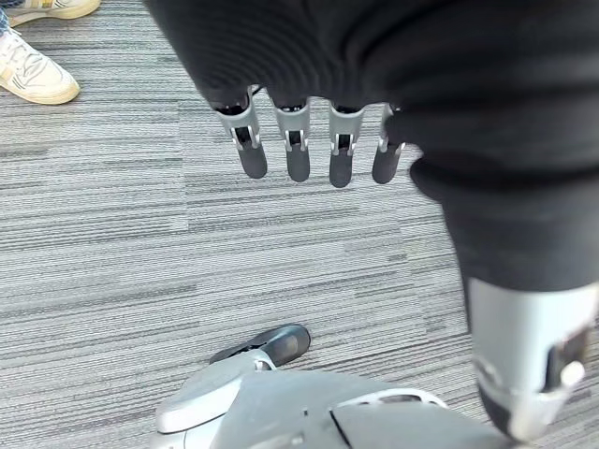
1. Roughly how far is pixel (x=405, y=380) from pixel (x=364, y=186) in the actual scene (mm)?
393 millimeters.
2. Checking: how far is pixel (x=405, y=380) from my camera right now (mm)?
547 millimeters.
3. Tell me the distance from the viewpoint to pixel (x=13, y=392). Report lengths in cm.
44.4 centimeters.
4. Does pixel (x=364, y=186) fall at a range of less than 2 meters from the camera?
Yep.
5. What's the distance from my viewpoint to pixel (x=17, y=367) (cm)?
45.3 centimeters.
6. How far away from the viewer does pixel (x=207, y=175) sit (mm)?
584 millimeters.
